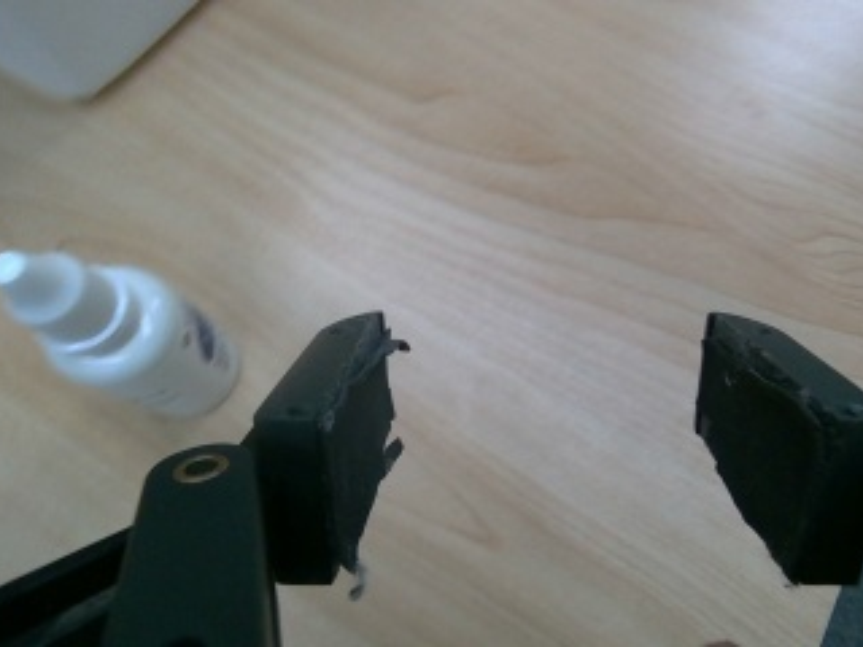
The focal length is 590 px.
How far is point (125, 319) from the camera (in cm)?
13.0
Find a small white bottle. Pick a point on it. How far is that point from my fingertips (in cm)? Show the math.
Where the fingertips would meet: pixel (544, 357), depth ≈ 11.2 cm
Small white bottle: pixel (130, 343), depth ≈ 13.4 cm
Ahead = object depth - fingertip depth = 13.4 - 11.2 = 2.2 cm
Right of the fingertips ≈ -9.3 cm
Down from the fingertips ≈ -0.2 cm
Distance = sqrt(ahead^2 + right^2 + down^2) = sqrt(2.2^2 + (-9.3)^2 + (-0.2)^2) = 9.6 cm
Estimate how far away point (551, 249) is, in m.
0.209
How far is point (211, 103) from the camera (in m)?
0.217
